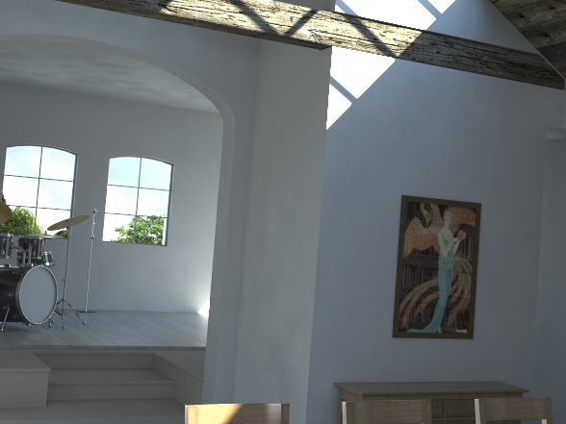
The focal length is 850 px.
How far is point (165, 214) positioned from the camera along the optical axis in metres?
12.3

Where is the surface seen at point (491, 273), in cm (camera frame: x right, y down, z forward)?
(163, 48, 668)

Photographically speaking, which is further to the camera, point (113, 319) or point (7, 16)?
point (113, 319)

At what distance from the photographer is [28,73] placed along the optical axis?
10.3 metres

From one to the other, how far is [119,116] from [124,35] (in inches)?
211

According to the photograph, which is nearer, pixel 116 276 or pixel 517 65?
pixel 517 65

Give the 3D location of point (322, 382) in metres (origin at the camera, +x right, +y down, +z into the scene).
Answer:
(0.28, 1.19, 6.02)

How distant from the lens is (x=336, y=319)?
239 inches

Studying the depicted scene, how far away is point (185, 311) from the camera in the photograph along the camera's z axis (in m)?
12.4

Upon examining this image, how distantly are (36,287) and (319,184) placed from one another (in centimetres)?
438

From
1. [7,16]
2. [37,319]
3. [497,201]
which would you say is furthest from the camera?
[37,319]

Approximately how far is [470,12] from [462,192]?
4.61ft

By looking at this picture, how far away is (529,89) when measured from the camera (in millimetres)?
6838

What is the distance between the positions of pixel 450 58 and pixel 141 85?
5.08 metres

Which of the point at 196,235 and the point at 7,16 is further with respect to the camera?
the point at 196,235

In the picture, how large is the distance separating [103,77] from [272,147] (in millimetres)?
4135

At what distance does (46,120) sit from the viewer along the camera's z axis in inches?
451

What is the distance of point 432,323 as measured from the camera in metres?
6.42

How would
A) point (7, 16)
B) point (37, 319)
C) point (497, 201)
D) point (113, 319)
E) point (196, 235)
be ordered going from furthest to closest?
point (196, 235), point (113, 319), point (37, 319), point (497, 201), point (7, 16)

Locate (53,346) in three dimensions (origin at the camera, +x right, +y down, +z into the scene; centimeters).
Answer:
(-220, 129, 822)

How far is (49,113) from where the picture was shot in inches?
452

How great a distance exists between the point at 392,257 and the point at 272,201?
3.50ft

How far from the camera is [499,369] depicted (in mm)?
6713
